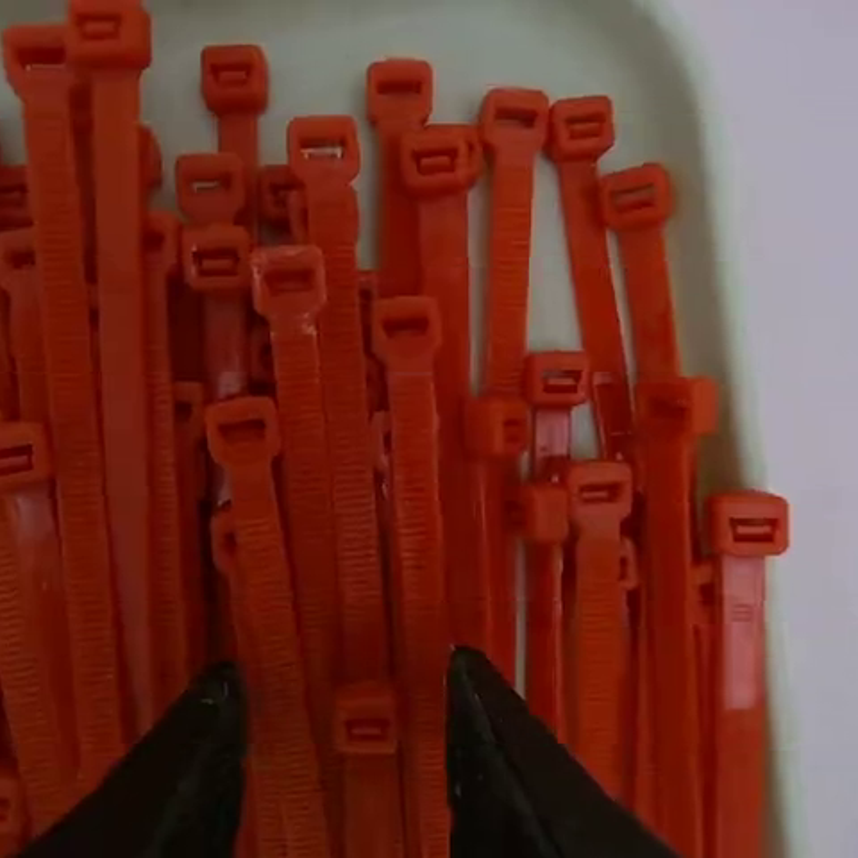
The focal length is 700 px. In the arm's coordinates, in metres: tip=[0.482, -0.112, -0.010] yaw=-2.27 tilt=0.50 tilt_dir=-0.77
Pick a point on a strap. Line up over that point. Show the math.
Strap: pixel (243, 437)
Going straight down, the gripper lands at: (347, 689)
Gap right in the picture ≈ -0.013 m
Gap up in the picture ≈ 0.035 m
Picture right, in the arm's axes = (cos(yaw), sin(yaw)) = (cos(-2.27), sin(-2.27)) = (-0.644, -0.765)
Picture up, in the arm's axes = (-sin(yaw), cos(yaw)) = (0.765, -0.644)
Move = gap right × picture right + gap up × picture up = -0.013 × (-0.644, -0.765) + 0.035 × (0.765, -0.644) = (0.035, -0.013) m
Goal = tip + move = (0.482, -0.112) + (0.035, -0.013) = (0.517, -0.125) m
Distance to move = √(0.035² + (-0.013)²) = 0.037 m
Lined up already (within 0.02 m)? 0.037 ≥ 0.02, so no
